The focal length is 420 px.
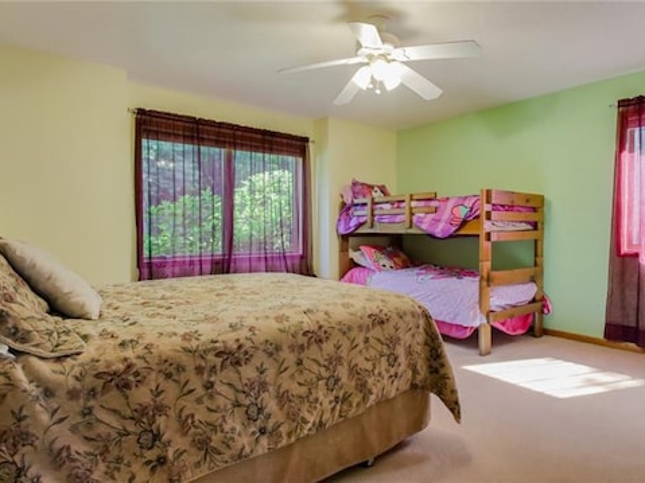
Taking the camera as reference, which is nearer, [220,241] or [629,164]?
[629,164]

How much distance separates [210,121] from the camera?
4.01 metres

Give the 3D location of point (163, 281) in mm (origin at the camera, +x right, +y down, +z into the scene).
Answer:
(-879, 225, 2422)

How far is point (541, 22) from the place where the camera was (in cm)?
241

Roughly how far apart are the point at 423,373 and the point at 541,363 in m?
1.61

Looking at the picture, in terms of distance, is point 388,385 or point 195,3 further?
point 195,3

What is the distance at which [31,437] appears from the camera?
1.01m

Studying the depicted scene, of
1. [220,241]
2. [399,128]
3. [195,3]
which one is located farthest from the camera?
[399,128]

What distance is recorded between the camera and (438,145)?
4784 mm

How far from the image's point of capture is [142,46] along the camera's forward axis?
293 centimetres

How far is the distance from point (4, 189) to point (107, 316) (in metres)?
2.07

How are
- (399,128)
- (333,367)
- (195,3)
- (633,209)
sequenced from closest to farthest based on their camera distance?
(333,367), (195,3), (633,209), (399,128)

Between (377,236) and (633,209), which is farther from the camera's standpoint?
(377,236)

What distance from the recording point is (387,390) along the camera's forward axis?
174 centimetres

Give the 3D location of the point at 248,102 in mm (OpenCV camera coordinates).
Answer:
(-718, -1362, 4214)

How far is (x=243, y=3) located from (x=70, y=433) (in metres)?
2.17

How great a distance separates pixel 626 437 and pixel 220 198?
138 inches

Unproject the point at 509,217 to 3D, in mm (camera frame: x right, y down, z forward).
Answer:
(1564, -202, 3430)

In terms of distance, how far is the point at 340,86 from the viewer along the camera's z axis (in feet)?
12.0

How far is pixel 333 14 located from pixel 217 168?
2062 millimetres

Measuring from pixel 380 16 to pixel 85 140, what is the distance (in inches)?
91.4

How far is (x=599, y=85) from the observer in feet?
11.1

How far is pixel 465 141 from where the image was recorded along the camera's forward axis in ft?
14.7
